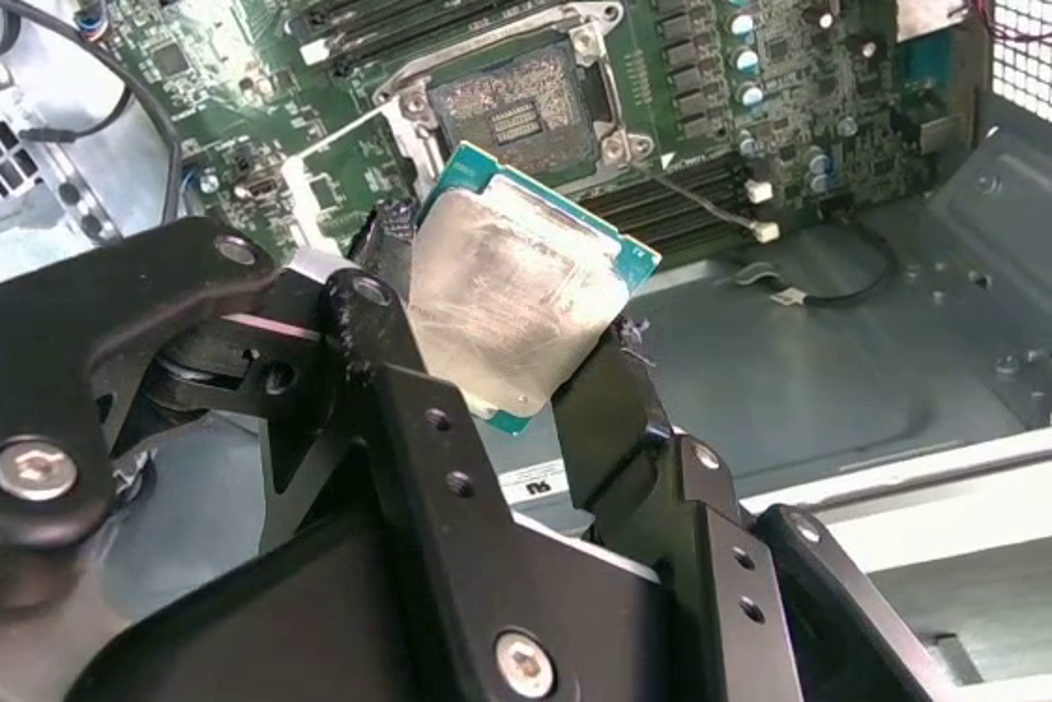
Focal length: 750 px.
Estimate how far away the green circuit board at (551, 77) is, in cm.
29.4
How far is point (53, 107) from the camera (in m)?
0.320
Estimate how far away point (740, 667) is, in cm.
7.5
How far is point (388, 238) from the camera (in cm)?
13.5
